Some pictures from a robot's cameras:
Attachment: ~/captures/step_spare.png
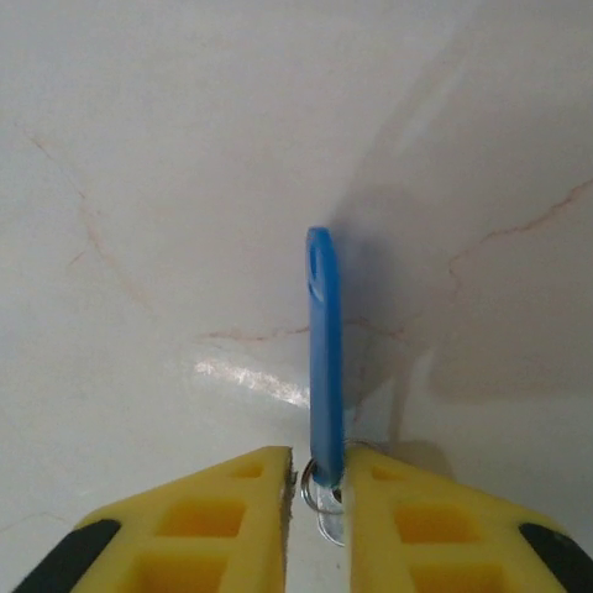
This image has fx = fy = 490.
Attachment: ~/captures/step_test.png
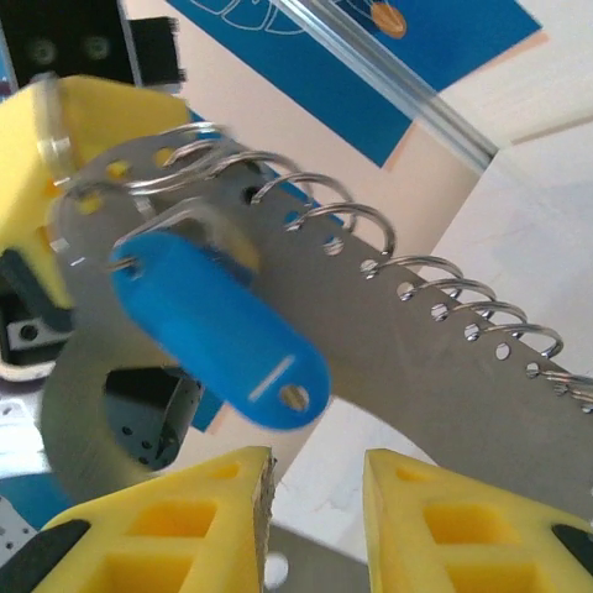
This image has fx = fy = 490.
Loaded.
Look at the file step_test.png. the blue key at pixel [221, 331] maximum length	2.0 inches
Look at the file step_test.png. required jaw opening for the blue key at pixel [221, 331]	0.8 inches
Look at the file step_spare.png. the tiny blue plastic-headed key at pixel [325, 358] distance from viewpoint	3.3 inches
